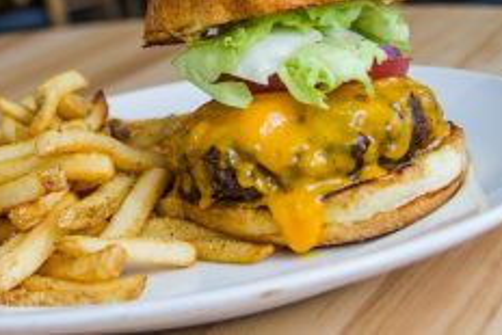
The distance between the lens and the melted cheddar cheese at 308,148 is 0.699 m.
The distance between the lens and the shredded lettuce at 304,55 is 0.714 m.
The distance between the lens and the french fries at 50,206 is 0.721 m.
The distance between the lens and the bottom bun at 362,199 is 0.689 m.
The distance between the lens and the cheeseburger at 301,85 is 0.707 m.
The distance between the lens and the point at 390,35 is 0.751 m.
